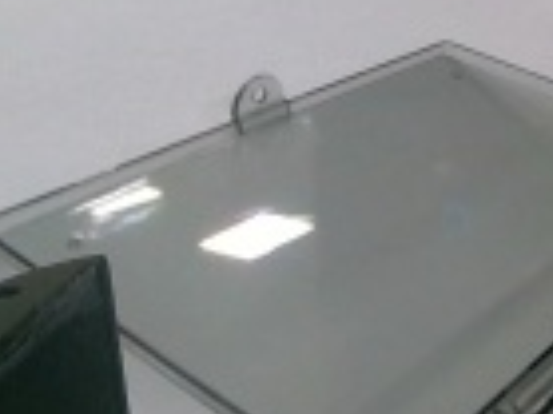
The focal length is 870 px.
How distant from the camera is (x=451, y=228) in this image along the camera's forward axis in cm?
25.7

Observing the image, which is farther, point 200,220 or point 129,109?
point 129,109

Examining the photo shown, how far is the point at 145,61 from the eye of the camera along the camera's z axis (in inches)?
11.15

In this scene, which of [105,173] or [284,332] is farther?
[105,173]

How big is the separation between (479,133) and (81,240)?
140mm

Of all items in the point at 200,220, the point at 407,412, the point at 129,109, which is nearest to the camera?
the point at 407,412

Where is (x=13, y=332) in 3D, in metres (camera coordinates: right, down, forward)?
(-0.021, 0.011, 0.078)

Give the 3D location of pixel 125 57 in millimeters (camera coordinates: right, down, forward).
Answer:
(-44, -45, 282)

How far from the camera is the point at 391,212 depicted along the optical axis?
0.257 metres

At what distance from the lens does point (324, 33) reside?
12.48 inches

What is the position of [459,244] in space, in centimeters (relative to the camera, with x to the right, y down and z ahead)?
(5.5, 1.1, 25.2)

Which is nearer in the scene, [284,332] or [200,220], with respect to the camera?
[284,332]

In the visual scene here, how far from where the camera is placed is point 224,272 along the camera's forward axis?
0.228 m

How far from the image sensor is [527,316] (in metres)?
0.237

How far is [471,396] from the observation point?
0.213 meters

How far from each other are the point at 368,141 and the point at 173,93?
6.1cm

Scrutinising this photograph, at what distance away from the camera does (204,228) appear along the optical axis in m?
0.238

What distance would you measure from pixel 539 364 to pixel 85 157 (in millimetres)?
137

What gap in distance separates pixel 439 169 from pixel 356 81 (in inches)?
1.81

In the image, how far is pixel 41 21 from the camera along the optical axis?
28.5cm

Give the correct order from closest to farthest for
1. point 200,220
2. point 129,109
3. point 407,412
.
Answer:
point 407,412, point 200,220, point 129,109

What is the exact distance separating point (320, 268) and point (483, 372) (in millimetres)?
52
